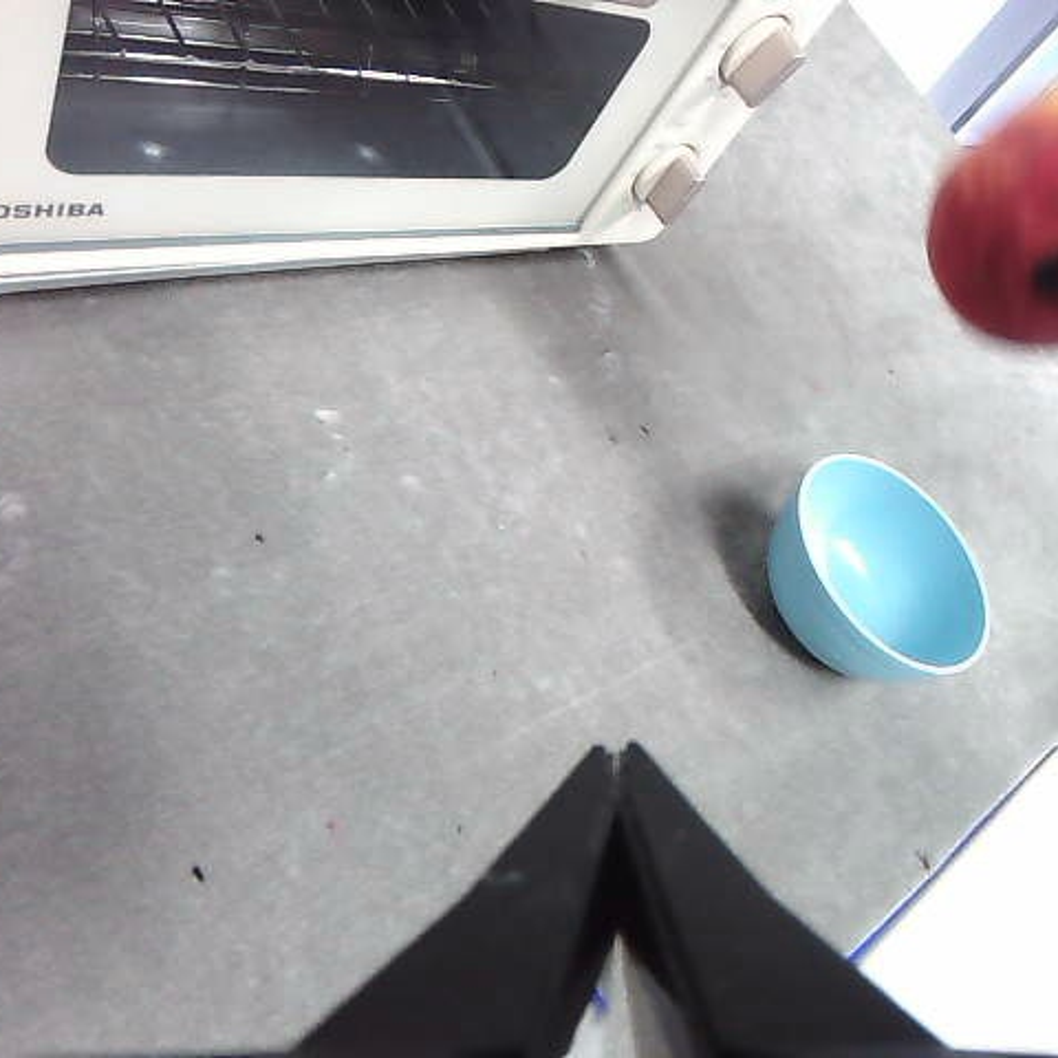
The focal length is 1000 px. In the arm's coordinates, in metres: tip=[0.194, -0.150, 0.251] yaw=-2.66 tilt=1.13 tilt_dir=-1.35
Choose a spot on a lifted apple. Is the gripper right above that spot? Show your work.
Lifted apple: at (1043, 217)
Where the gripper would land: below the image
Offset right in the image ≈ 0.114 m
Offset up in the image ≈ 0.175 m
Image right, in the arm's axes = (cos(yaw), sin(yaw)) = (cos(-2.66), sin(-2.66)) = (-0.886, -0.463)
Image up, in the arm's axes = (-sin(yaw), cos(yaw)) = (0.463, -0.886)
Move = offset right · image right + offset up · image up = 0.114 · (-0.886, -0.463) + 0.175 · (0.463, -0.886) = (-0.020, -0.208) m
Target = tip + move = (0.194, -0.150) + (-0.020, -0.208) = (0.174, -0.358) m
Distance to move = √((-0.020)² + (-0.208)²) = 0.209 m
Lined up (within 0.02 m)? 0.209 ≥ 0.02, so no
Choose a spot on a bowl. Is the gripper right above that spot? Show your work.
Bowl: at (878, 569)
Where the gripper would land: below the image
Offset right in the image ≈ 0.272 m
Offset up in the image ≈ 0.279 m
Image right, in the arm's axes = (cos(yaw), sin(yaw)) = (cos(-2.66), sin(-2.66)) = (-0.886, -0.463)
Image up, in the arm's axes = (-sin(yaw), cos(yaw)) = (0.463, -0.886)
Move = offset right · image right + offset up · image up = 0.272 · (-0.886, -0.463) + 0.279 · (0.463, -0.886) = (-0.112, -0.373) m
Target = tip + move = (0.194, -0.150) + (-0.112, -0.373) = (0.082, -0.523) m
Distance to move = √((-0.112)² + (-0.373)²) = 0.389 m
Lined up (within 0.02 m)? 0.389 ≥ 0.02, so no
